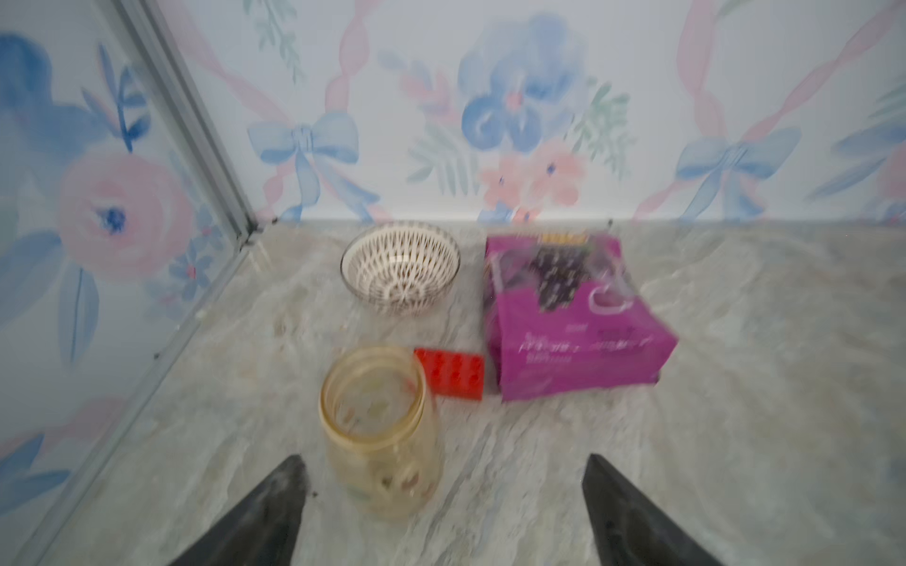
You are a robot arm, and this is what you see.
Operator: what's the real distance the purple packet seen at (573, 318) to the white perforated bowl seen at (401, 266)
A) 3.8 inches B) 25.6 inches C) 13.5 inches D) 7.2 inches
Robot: D
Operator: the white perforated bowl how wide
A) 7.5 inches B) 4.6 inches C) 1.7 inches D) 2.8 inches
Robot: B
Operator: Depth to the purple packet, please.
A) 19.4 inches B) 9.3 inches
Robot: B
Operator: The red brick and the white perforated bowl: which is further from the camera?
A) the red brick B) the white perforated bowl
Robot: B
